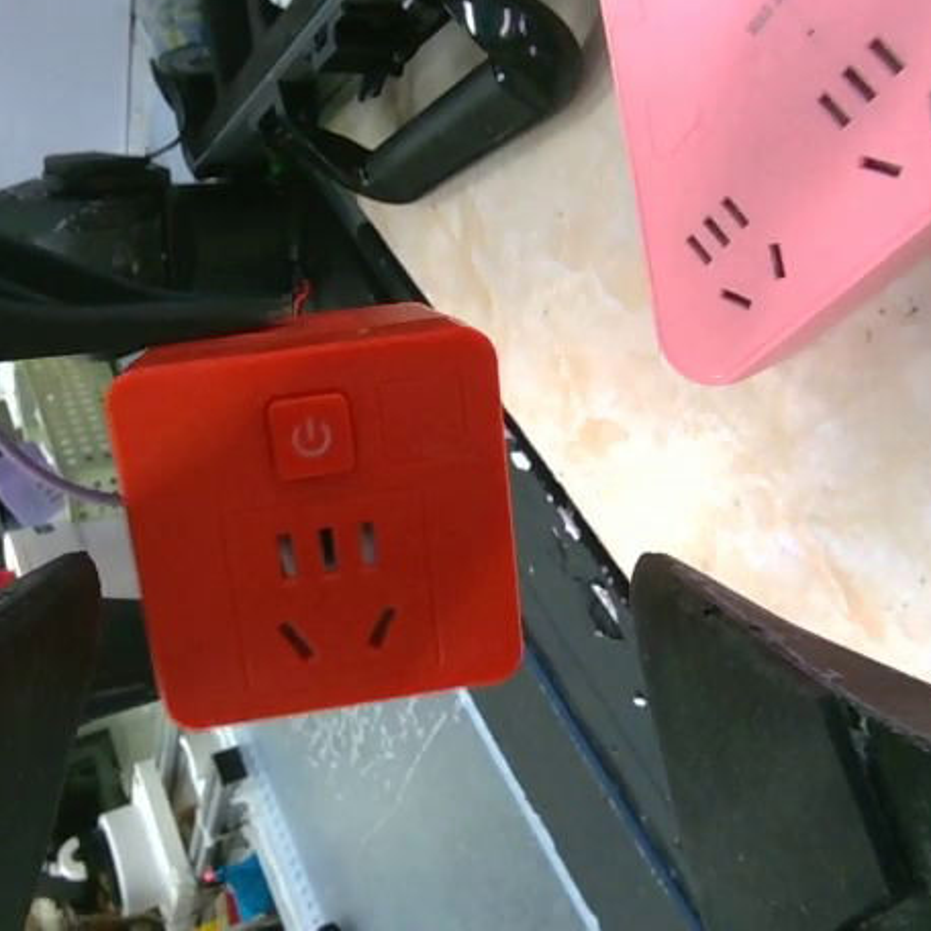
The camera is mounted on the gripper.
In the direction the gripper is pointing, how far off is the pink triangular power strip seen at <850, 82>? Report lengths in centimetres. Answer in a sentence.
Along the tool axis, the pink triangular power strip seen at <850, 82> sits beyond the tool tip by 7.6 centimetres.
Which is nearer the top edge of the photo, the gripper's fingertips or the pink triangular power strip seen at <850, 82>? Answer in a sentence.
The pink triangular power strip seen at <850, 82> is closer to the top edge than the gripper's fingertips.
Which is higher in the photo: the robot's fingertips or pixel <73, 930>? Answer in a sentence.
The robot's fingertips are higher in the photo.
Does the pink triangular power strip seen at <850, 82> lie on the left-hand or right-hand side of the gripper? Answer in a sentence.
For alignment with the pink triangular power strip seen at <850, 82>, the direction of travel is right.
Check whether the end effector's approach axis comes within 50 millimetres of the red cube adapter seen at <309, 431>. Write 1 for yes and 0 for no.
1
